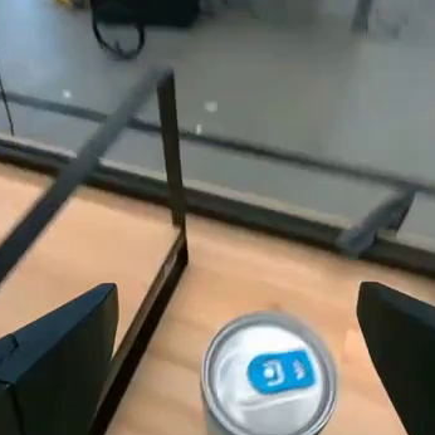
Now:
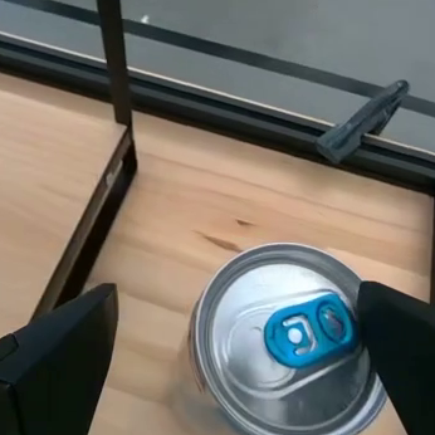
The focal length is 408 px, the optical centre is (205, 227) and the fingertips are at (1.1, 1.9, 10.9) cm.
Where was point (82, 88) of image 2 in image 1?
[147, 197]
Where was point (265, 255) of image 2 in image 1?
[259, 319]
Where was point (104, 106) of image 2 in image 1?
[164, 210]
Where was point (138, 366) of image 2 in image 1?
[182, 425]
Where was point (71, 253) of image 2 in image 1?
[134, 328]
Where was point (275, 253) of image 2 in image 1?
[267, 318]
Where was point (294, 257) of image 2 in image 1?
[280, 322]
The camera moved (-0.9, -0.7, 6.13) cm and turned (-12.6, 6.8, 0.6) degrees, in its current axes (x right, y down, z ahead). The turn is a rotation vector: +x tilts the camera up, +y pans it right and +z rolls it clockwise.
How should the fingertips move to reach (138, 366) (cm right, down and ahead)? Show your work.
Same point in image 1: (182, 425)
Lens distortion: small
Without the rotation = (182, 425) rotated by (12.6, -6.8, -0.6) degrees = (138, 325)
Parallax in y = 325 − 366 = -41 px
Pixels from centre = 325 − 227 = 98 px
Depth = (focal length × move down − pixels from centre × move ahead) / parallax = (408 × (-0.7) − 98 × 6.13) / (-41) = (-285.6 − 600.74) / (-41) = -886.34 / (-41) = 21.6 cm
Right of the camera = (x − centre x) × depth / focal length = (138 − 205) × 21.6 / 408 = -3.5 cm
Down from the camera = (y − centre y) × depth / focal length = (366 − 227) × 21.6 / 408 = 7.4 cm
Offset = (right, down, depth) − fingertips = (-3.5, 7.4, 21.6) − (1.1, 1.9, 10.9) = (-4.6, 5.5, 10.7) cm
Would the fingertips close on that exact spot? no
